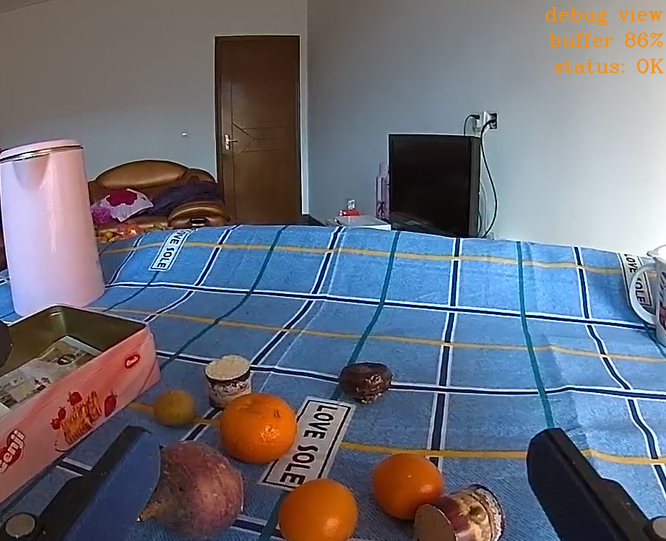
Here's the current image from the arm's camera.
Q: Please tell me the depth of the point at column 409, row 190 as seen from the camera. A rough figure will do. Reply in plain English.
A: Looking through the camera, the point at column 409, row 190 is about 2.2m away.
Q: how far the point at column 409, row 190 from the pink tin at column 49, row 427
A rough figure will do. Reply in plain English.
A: Measured in 3D, the distance from the point at column 409, row 190 to the pink tin at column 49, row 427 is 2.1m.
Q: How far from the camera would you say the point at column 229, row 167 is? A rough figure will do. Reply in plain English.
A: The estimated depth of the point at column 229, row 167 from the camera is 4.4m.
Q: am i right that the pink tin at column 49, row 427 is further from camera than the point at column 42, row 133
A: No
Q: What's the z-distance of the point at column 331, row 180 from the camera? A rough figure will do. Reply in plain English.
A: Looking through the camera, the point at column 331, row 180 is about 4.0m away.
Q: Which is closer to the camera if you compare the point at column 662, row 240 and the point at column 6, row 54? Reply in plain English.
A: Between the point at column 662, row 240 and the point at column 6, row 54, the lens is nearest to the point at column 662, row 240.
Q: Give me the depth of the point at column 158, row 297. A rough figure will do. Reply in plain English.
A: The point at column 158, row 297 sits 0.5m from the camera.
